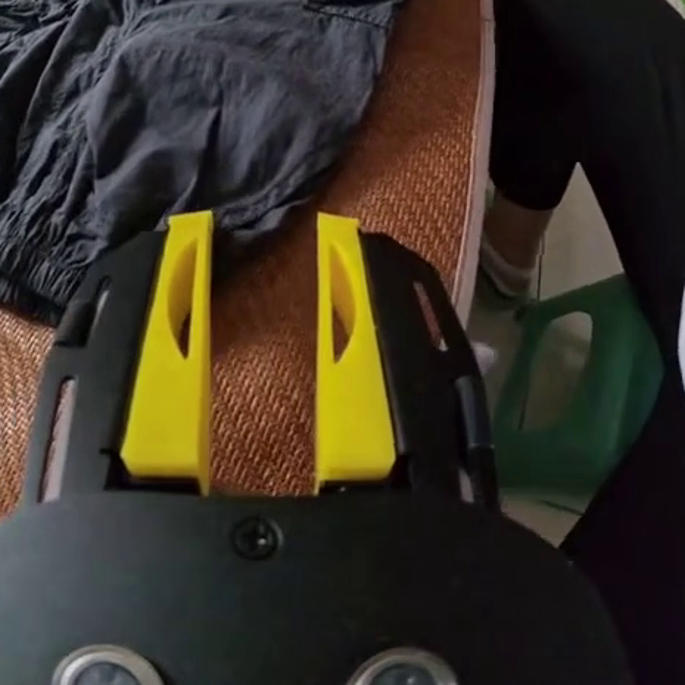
Where along the depth axis is the dark gray shorts at 170,75, counting from the camera (metres)?
about 0.227 m
Please tell me the depth of the spot at pixel 149,90 as seen from the camera. Give it in metres.
about 0.225 m
What is the distance between the camera and the spot at pixel 377,156 (metres)?
about 0.252 m
Determine whether the spot at pixel 62,198 is positioned at a distance of less than 0.3 m from the camera. Reply YES or NO.
YES
what is distance between the spot at pixel 338,30 and the spot at pixel 377,156
Give it in metres.
about 0.107 m
Looking at this photo, is the spot at pixel 338,30 farther from the camera than the spot at pixel 436,13? Reply YES or NO.
NO
what's the real distance the dark gray shorts at 170,75 to the spot at pixel 355,62
Give it in metres.
about 0.134 m
